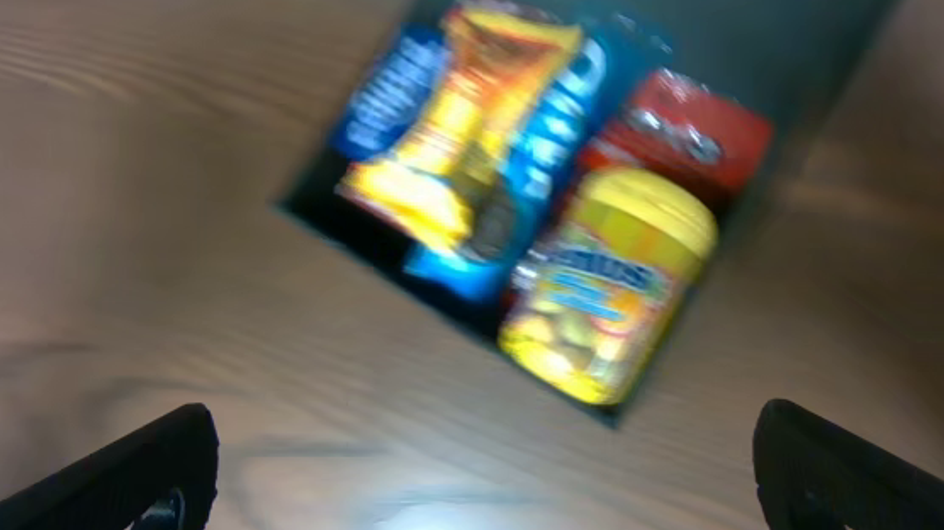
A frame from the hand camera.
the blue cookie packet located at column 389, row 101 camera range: 278 millimeters.
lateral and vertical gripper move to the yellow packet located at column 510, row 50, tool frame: Right 15 millimeters, up 44 millimeters.
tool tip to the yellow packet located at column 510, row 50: 233 millimeters.
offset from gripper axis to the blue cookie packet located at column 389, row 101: Left 46 millimeters, up 21 millimeters.
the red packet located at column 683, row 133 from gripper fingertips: 241 millimeters.
